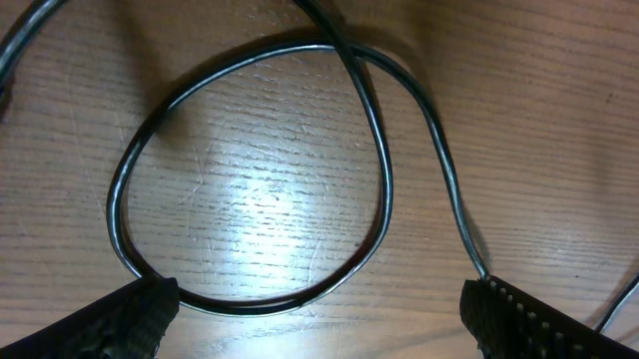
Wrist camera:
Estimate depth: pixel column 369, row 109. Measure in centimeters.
12.4 centimeters.

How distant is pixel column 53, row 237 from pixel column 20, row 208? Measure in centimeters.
1.6 centimeters.

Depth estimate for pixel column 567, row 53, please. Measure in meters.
0.129 meters.

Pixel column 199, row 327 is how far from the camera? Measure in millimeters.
167 millimeters.

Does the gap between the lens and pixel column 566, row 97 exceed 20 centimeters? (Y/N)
N.

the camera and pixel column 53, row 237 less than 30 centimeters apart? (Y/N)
Y.

